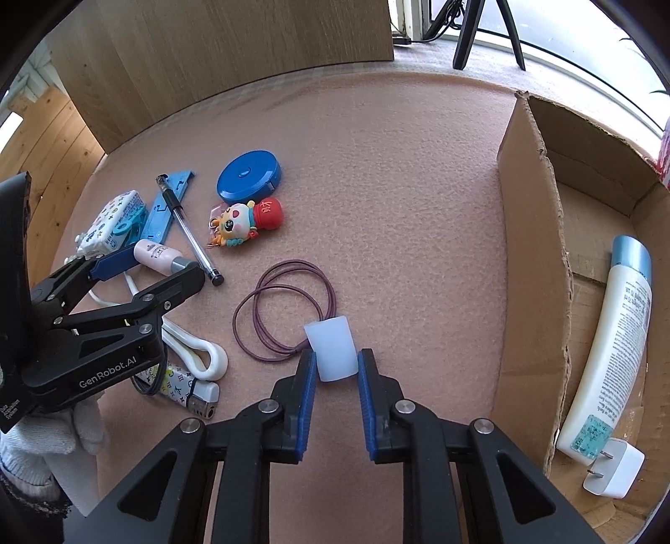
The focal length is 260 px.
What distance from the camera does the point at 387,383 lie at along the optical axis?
0.312 feet

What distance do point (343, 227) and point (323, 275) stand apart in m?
0.03

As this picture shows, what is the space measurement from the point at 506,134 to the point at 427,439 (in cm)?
17.3

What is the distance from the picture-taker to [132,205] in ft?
0.60

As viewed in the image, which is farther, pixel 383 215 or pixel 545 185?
pixel 383 215

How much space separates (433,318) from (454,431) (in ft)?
0.22

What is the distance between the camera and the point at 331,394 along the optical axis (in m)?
0.12

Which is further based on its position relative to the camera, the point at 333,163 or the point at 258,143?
the point at 258,143

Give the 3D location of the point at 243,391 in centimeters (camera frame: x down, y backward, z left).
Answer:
(5.7, -13.2, 5.2)

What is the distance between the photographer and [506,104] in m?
0.16

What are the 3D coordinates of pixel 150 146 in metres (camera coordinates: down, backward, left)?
(-0.204, -0.252, 0.263)

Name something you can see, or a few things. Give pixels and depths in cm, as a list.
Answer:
- white cap [332, 354]: 11.8 cm
- cardboard box [532, 250]: 8.9 cm
- bench [398, 167]: 15.7 cm

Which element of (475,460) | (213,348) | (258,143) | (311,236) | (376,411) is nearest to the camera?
(475,460)

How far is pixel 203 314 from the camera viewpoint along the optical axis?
0.494 feet

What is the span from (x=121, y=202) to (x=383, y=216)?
23.8 centimetres

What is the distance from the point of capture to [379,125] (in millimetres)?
173

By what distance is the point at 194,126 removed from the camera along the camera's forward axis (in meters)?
0.23

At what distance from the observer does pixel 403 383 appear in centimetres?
11.9
